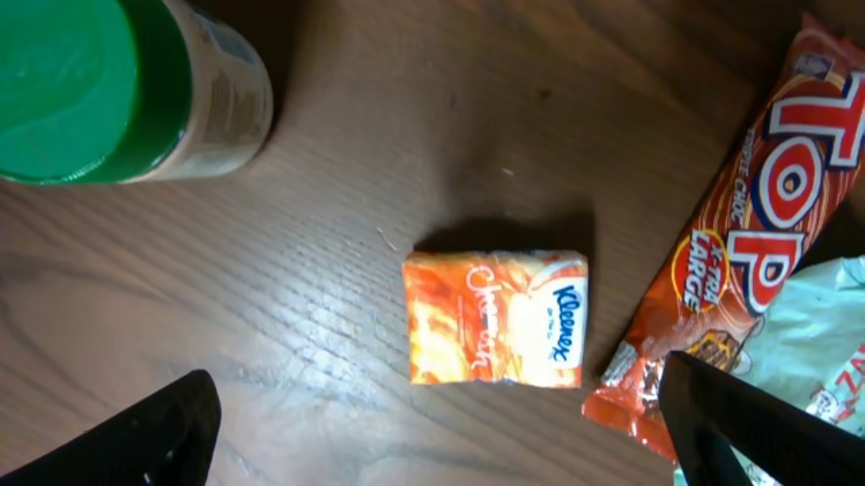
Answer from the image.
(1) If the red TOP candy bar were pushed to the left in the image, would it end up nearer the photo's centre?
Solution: Yes.
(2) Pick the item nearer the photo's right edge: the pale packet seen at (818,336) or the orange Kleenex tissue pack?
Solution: The pale packet.
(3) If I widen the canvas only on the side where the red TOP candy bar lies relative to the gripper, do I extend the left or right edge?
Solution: Right.
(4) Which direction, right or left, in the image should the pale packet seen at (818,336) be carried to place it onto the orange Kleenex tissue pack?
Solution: Left.
